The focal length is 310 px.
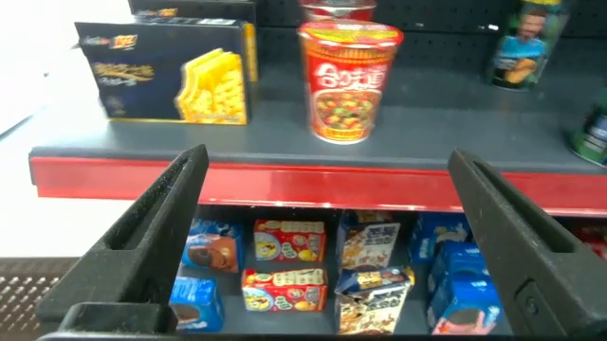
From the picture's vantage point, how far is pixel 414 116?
38.6 centimetres

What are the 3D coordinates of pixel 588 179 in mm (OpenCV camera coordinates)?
(285, 4, 313)

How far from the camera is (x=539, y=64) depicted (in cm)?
44.0

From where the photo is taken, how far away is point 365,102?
0.297m

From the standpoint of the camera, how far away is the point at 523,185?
0.310m

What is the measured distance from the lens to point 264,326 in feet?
1.888

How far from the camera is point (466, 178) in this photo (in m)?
0.114

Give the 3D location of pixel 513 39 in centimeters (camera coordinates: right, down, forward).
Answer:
(29.0, -18.9, 43.1)

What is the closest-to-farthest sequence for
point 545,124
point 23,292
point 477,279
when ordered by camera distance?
point 23,292 → point 545,124 → point 477,279

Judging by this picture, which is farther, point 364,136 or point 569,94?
point 569,94

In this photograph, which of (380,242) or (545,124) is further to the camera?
(380,242)

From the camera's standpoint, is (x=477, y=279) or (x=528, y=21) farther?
(x=477, y=279)

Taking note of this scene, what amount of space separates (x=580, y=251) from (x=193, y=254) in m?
0.634

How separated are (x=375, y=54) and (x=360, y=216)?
0.385m

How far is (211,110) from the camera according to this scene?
332mm

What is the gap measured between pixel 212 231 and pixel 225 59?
1.294 ft

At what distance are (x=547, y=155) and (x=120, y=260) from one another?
1.313ft

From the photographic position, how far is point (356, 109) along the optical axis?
11.76 inches

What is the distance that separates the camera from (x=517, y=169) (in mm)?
312

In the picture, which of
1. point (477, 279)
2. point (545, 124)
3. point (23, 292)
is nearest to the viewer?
point (23, 292)

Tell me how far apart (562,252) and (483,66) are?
0.547 metres

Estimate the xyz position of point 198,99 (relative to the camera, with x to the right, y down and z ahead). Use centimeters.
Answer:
(-11.0, -7.9, 32.5)

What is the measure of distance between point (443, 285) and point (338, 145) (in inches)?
15.17
